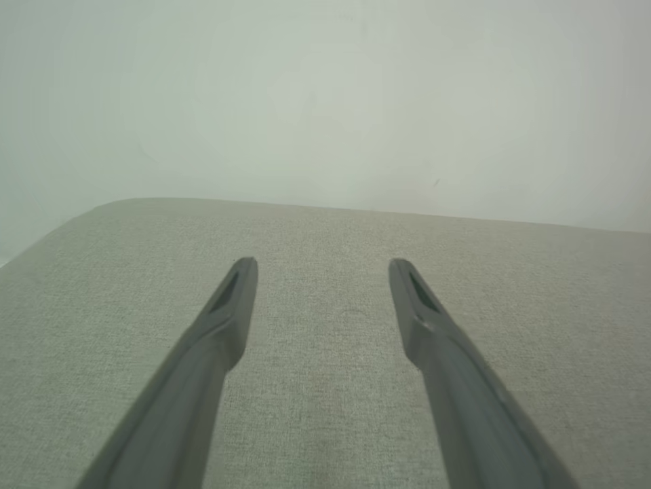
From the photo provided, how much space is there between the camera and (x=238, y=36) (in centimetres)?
54.4

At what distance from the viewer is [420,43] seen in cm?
55.8

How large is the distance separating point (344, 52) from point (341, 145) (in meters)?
0.153

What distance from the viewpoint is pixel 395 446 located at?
190 mm

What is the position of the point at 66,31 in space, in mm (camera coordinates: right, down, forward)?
(-437, -361, 523)

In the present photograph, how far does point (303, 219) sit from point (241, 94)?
0.989ft

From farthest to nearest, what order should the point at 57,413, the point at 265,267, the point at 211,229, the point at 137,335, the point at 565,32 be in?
the point at 565,32, the point at 211,229, the point at 265,267, the point at 137,335, the point at 57,413

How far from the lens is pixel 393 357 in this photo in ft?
0.794

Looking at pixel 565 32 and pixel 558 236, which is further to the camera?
pixel 565 32

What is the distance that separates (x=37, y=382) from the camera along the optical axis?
200 millimetres

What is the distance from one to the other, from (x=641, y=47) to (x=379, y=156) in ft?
1.596

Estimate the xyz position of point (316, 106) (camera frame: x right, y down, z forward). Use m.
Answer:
(-0.016, -0.248, 0.598)

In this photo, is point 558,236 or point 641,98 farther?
point 641,98

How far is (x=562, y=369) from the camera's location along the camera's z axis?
0.811 feet

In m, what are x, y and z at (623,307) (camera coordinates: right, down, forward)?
(0.295, 0.062, 0.321)

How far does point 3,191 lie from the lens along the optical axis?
2.104 ft

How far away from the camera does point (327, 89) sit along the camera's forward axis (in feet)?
1.922

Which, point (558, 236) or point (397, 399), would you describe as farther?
point (558, 236)

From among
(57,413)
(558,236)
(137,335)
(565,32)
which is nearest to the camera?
(57,413)

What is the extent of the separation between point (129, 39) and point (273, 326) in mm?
573

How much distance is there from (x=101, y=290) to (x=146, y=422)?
0.284 m

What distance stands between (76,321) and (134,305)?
4.4 centimetres

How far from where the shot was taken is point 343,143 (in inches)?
24.74
